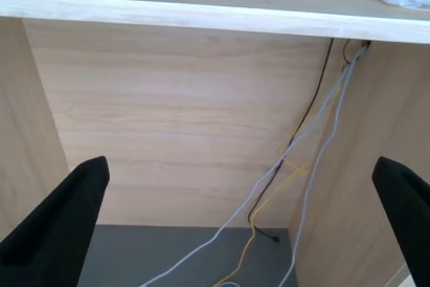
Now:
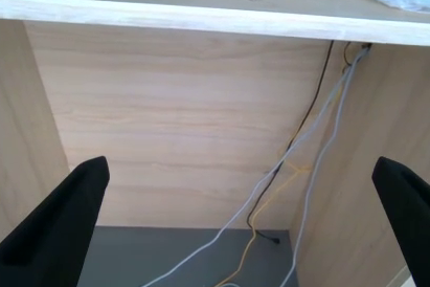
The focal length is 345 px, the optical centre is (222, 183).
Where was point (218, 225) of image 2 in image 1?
[217, 224]
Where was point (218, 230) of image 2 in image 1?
[217, 229]
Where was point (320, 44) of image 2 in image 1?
[319, 42]
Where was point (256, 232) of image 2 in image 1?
[256, 230]
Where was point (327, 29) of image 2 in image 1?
[326, 27]
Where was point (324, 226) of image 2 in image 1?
[324, 225]
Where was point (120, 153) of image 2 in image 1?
[120, 152]
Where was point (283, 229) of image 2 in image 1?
[282, 228]
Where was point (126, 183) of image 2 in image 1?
[126, 183]
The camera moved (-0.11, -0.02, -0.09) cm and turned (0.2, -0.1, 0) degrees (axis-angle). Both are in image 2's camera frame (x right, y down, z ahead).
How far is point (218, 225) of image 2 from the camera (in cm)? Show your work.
Same point in image 1: (217, 224)
Lens distortion: small
Corrected for the turn = (217, 224) rotated by (-0.2, 0.1, 0) degrees = (218, 225)
Shift in x = 218 - 218 = 0 px, too small to triangulate
Estimated depth ~ 135.5 cm
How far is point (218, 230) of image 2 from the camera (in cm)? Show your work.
Same point in image 1: (217, 229)
Lens distortion: small
Corrected for the turn = (217, 229) rotated by (-0.2, 0.1, 0) degrees = (218, 230)
Shift in x = 218 - 218 = 0 px, too small to triangulate
Estimated depth ~ 135.0 cm
